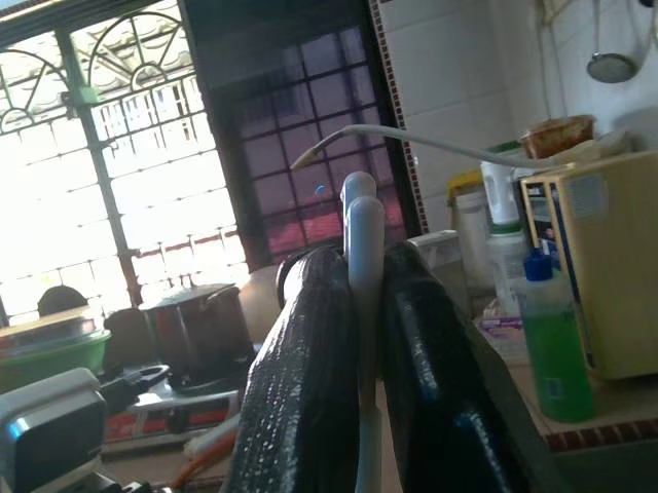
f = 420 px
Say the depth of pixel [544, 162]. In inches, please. 24.0 in
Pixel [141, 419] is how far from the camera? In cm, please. 86.7 cm
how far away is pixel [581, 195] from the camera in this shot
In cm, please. 49.9 cm
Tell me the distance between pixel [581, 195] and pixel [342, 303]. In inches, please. 20.7 in
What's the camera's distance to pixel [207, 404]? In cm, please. 84.1 cm
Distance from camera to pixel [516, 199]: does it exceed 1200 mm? no
